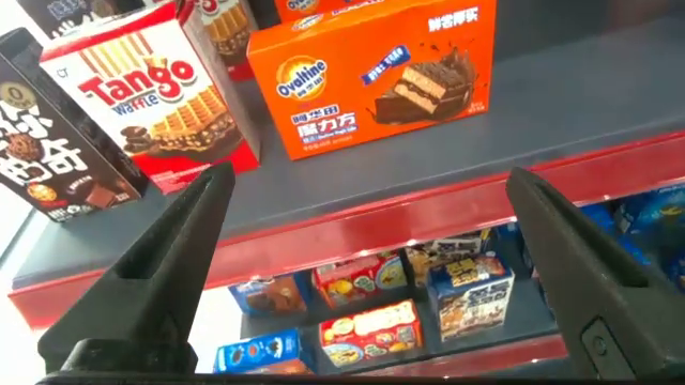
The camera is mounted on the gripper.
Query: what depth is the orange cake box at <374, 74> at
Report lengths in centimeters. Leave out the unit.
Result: 26.0
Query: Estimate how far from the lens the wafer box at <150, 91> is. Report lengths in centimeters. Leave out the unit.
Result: 24.4
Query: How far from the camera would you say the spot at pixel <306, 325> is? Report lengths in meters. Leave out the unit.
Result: 0.644
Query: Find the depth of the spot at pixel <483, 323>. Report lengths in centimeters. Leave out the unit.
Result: 54.6
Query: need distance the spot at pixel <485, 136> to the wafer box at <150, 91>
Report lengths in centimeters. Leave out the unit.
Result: 25.1
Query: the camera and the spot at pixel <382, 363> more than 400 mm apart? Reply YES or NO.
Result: YES
